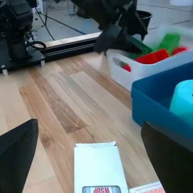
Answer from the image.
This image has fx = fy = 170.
distance gripper fingertips→the white card pack at (100, 167)? -> Roughly 13.1 cm.
